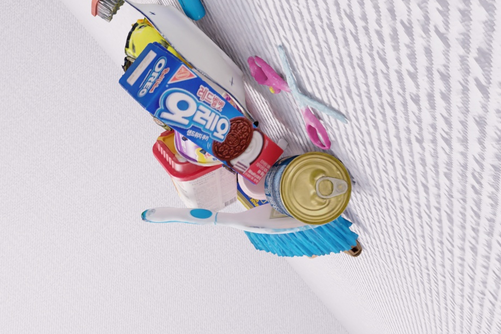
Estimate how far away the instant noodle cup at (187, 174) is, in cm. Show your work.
Edges: (153, 145), (235, 202)
Physical size across the line of sight ≈ 15.4 cm
Apparent size = sqrt((235 - 153)^2 + (202 - 145)^2) = 100 px
Focal length ≈ 500 px
Distance = focal length * physical size / apparent size = 500 * 15.4 / 100 = 77.0 cm
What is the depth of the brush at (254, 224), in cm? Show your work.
Edges: (143, 211), (362, 250)
Physical size across the line of sight ≈ 31.8 cm
Apparent size = sqrt((362 - 143)^2 + (250 - 211)^2) = 222 px
Distance = focal length * physical size / apparent size = 500 * 31.8 / 222 = 71.6 cm
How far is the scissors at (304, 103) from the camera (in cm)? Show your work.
Edges: (249, 56), (330, 148)
Physical size across the line of sight ≈ 11.3 cm
Apparent size = sqrt((330 - 249)^2 + (148 - 56)^2) = 123 px
Distance = focal length * physical size / apparent size = 500 * 11.3 / 123 = 45.9 cm
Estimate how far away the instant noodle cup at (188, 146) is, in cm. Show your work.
Edges: (215, 83), (197, 165)
Physical size across the line of sight ≈ 11.4 cm
Apparent size = sqrt((215 - 197)^2 + (165 - 83)^2) = 84 px
Distance = focal length * physical size / apparent size = 500 * 11.4 / 84 = 67.9 cm
